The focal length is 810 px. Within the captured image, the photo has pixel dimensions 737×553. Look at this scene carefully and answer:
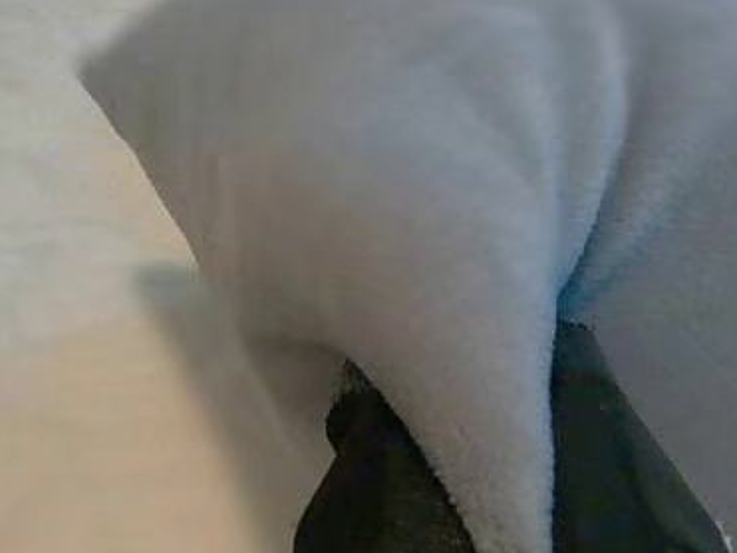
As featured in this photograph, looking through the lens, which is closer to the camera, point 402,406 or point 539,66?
point 402,406

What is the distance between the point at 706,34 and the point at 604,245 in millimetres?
37

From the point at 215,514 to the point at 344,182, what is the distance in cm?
20.8

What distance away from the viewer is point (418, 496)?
0.209 feet

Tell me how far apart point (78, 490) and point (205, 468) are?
45 millimetres

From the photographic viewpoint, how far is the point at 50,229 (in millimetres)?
411

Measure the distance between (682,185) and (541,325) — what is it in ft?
0.142

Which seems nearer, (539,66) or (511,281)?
(511,281)

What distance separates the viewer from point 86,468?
0.966 feet

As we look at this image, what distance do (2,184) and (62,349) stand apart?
0.148 m

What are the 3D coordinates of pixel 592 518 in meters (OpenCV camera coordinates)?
(0.017, 0.018, 0.059)

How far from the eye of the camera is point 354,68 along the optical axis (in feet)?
0.370

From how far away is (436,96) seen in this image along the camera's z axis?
0.098 metres

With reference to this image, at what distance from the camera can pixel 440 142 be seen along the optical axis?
8.9 centimetres

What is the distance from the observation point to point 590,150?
0.312 ft

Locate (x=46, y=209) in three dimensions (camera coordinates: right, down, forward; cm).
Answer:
(-16.3, -3.4, 42.5)

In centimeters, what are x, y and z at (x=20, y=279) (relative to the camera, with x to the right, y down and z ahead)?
(-15.9, 0.2, 38.2)

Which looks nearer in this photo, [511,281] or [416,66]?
[511,281]

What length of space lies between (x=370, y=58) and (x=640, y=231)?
43 mm

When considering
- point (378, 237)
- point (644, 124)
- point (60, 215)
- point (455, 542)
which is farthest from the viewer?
point (60, 215)

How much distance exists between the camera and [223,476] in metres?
0.285

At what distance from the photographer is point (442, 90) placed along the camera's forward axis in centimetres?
9.9

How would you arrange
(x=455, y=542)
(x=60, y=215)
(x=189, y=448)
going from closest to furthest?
(x=455, y=542), (x=189, y=448), (x=60, y=215)
